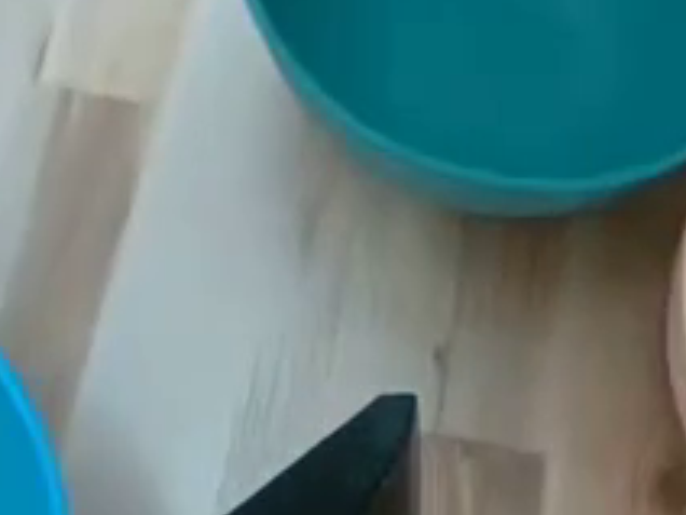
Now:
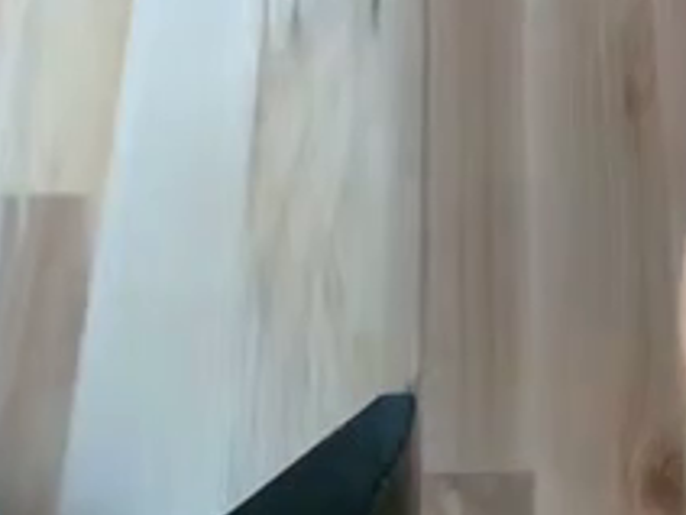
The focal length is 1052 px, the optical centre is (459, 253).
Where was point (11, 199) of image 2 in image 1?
[66, 92]
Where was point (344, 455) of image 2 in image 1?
on the gripper
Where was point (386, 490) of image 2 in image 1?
on the gripper
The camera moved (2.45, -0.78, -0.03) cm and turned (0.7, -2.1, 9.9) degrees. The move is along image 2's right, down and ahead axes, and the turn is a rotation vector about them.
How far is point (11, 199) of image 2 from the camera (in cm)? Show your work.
Same point in image 1: (66, 92)
Lens distortion: small
Corrected for the turn = (66, 92) rotated by (-0.7, 2.1, -9.9) degrees = (89, 173)
Parallax in x = 89 - 11 = 78 px
Pixels from centre = 89 - 459 = -370 px
Depth = (focal length · move right - pixels from centre · move ahead) / parallax = (1052 · 2.45 - (-370) · (-0.03)) / 78 = (2577.4 - 11.1) / 78 = 2566.3 / 78 = 32.9 cm
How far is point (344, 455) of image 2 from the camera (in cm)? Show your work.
Same point in image 1: it moves with the camera, so can't triangulate
Depth by eye ≈ 8.8 cm
